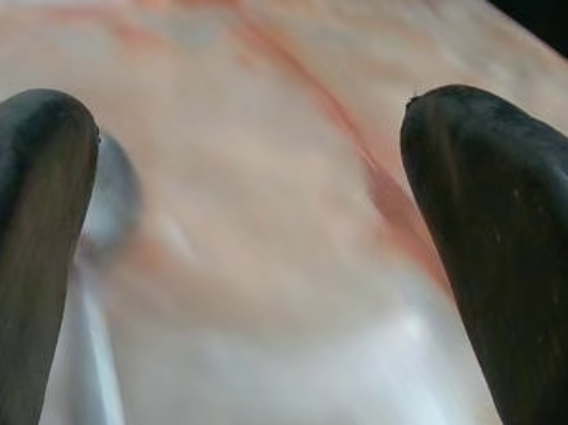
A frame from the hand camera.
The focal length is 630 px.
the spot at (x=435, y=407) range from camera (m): 0.163
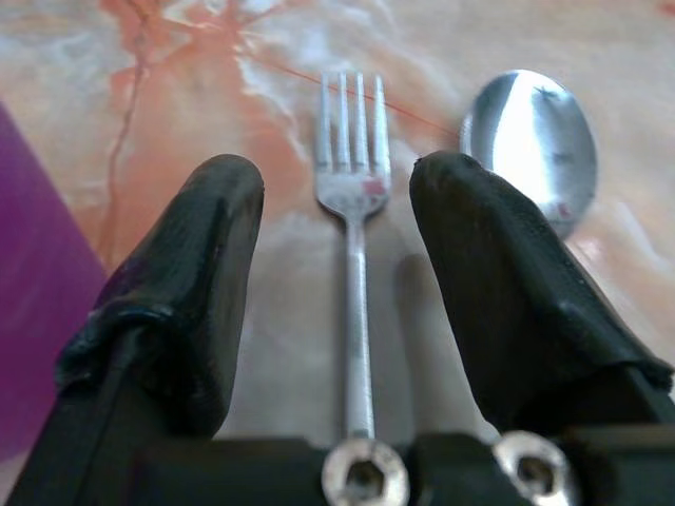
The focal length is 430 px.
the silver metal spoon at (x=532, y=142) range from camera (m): 0.119
